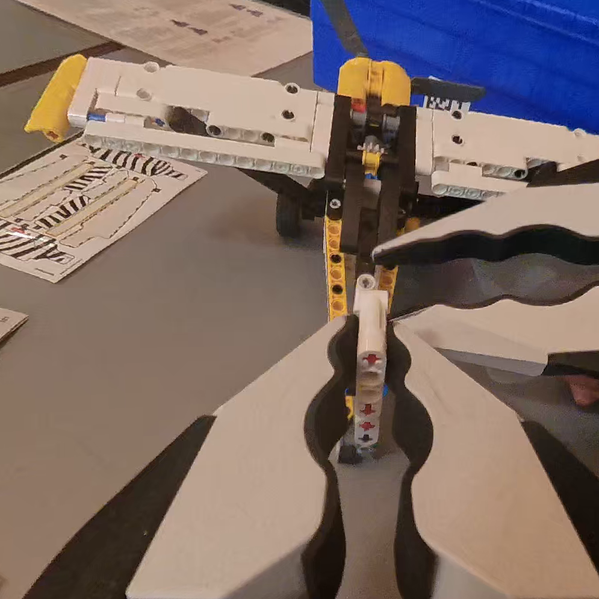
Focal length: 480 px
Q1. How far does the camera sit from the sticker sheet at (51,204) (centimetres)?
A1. 34.9

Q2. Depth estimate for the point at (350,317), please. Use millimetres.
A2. 133

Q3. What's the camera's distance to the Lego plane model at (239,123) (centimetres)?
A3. 24.2

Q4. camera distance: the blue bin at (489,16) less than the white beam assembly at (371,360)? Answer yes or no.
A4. no

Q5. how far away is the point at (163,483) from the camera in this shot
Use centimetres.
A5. 8.2

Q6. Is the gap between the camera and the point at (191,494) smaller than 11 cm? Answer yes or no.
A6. yes

